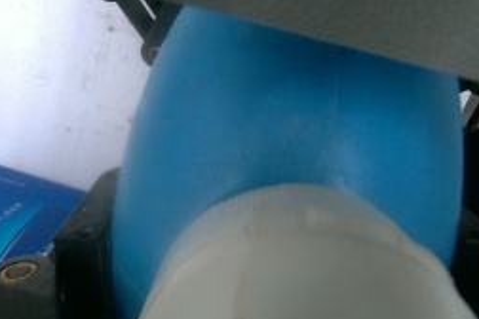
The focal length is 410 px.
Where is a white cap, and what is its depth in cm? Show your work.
Location: (303, 302)
Opposite edges: (154, 288), (453, 288)
Apparent span = 453 - 154 = 299 px
Real span ~ 4.5 cm
Distance from the camera = focal length * real span / apparent span = 410 * 4.5 / 299 = 6.2 cm
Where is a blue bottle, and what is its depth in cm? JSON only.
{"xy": [274, 109], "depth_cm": 7.6}
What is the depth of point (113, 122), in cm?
35.6
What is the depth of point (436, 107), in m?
0.08
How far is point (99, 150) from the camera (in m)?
0.36
